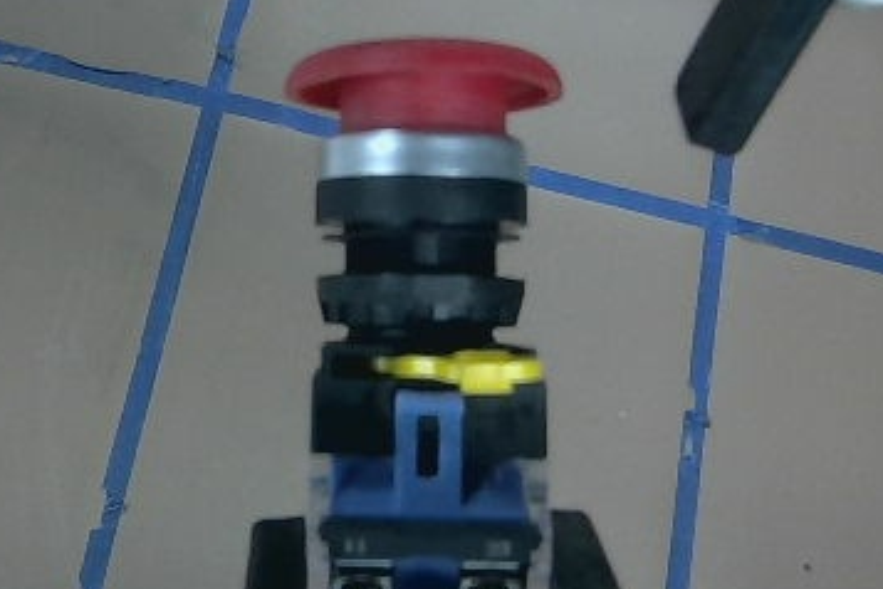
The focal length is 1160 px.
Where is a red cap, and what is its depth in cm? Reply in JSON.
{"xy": [434, 85], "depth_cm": 15.2}
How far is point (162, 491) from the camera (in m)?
0.463
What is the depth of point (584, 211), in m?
0.511
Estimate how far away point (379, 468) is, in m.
0.144
